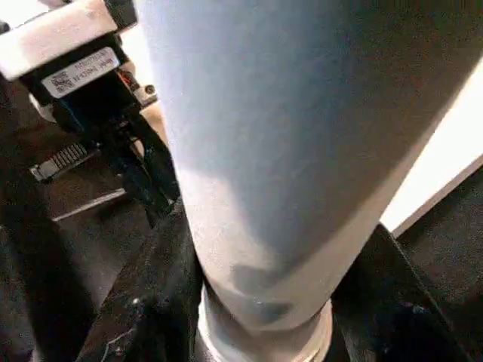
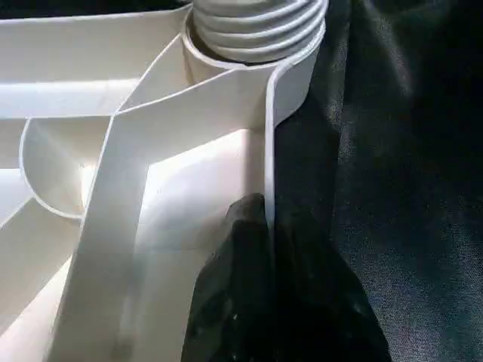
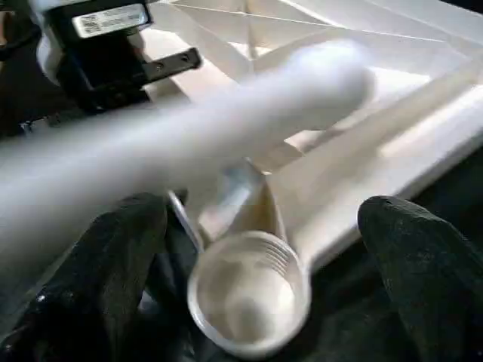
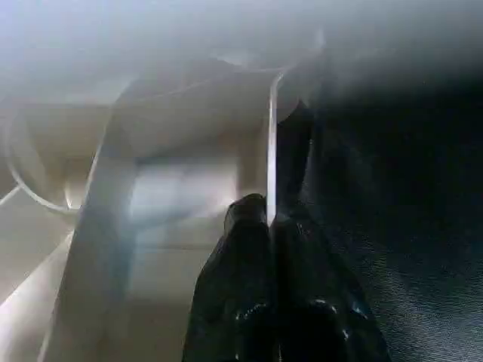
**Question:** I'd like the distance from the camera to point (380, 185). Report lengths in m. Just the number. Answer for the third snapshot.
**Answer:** 0.223

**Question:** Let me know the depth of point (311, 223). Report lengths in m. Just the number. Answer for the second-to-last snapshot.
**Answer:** 0.204

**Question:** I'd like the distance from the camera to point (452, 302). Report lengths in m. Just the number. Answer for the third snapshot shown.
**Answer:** 0.061

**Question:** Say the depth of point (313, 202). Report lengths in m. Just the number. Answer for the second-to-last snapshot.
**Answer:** 0.216

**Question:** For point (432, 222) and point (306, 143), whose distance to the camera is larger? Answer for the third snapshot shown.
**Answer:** point (306, 143)

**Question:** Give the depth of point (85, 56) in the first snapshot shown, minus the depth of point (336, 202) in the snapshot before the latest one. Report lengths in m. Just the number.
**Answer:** -0.052

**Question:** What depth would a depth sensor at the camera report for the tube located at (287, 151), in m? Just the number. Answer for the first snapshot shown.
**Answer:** 0.045

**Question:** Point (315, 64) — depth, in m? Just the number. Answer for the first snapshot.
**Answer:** 0.036

